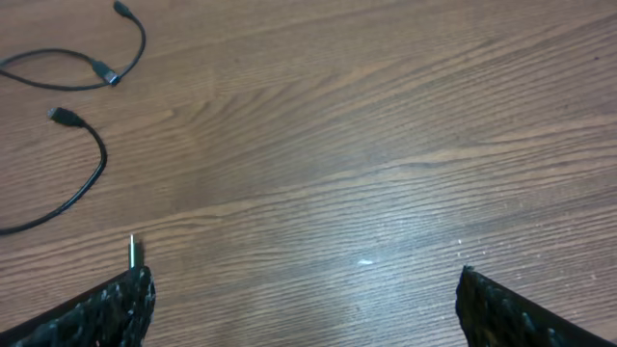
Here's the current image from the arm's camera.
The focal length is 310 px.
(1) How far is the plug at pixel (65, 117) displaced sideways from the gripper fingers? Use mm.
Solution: 265 millimetres left.
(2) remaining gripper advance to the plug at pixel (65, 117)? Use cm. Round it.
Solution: 26 centimetres.
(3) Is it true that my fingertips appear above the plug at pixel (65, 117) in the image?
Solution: No.
